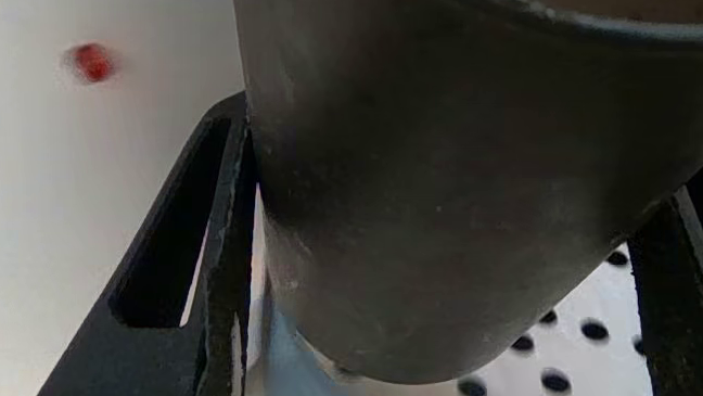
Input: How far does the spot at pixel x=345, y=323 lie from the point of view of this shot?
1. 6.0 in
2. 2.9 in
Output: 1
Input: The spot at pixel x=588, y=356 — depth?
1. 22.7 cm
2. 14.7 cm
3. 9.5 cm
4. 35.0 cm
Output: 1
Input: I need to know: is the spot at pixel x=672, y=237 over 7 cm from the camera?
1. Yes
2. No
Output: 1
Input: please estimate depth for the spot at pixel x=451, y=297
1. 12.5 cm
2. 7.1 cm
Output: 1
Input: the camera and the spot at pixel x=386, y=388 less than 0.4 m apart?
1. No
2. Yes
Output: 2
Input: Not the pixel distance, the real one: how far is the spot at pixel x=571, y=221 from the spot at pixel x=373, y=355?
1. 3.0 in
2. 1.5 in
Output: 1
